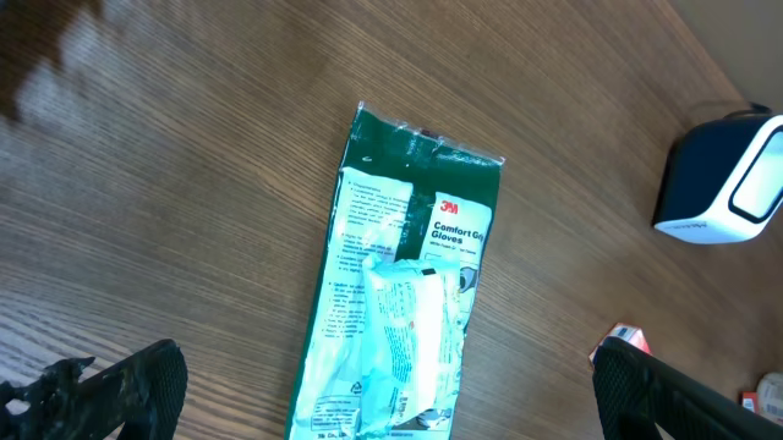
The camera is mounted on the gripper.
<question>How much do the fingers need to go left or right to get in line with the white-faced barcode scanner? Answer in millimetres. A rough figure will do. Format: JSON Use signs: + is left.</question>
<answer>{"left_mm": -299}</answer>
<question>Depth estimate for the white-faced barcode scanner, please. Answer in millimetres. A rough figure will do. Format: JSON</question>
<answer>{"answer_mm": 355}</answer>
